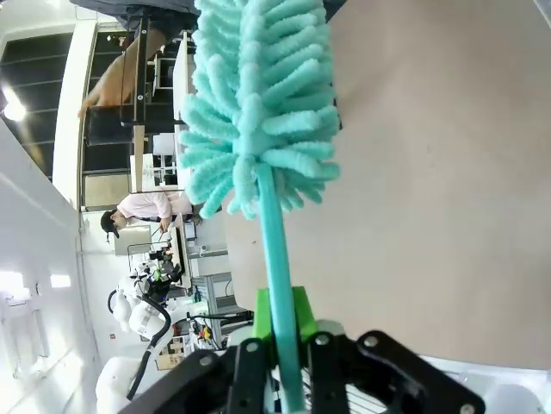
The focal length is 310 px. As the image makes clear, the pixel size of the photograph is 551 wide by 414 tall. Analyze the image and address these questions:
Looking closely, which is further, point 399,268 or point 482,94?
point 399,268

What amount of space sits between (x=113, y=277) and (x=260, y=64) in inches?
244.47

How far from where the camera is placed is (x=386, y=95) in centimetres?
42.1

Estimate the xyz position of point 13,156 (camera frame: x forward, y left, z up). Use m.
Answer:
(2.355, 2.731, 0.590)

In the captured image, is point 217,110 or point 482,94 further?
point 482,94

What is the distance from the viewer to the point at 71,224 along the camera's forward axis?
477.3cm

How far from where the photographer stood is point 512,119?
0.825ft

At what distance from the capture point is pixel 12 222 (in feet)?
7.57

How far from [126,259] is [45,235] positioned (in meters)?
2.30

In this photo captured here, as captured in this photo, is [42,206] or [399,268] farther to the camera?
[42,206]

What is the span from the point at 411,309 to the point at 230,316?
2.23 meters

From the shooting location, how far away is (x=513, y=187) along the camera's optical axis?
0.26m

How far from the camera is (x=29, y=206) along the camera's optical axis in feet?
9.32

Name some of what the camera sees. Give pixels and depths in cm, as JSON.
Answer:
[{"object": "turquoise microfibre duster", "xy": [259, 113], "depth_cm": 12.6}]

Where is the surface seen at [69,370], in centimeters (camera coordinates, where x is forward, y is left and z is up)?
(313.1, 277.9, -210.8)

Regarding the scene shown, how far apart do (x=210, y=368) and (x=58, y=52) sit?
7.09 meters

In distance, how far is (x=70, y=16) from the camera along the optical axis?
4404mm

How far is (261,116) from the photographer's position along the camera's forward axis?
127 mm
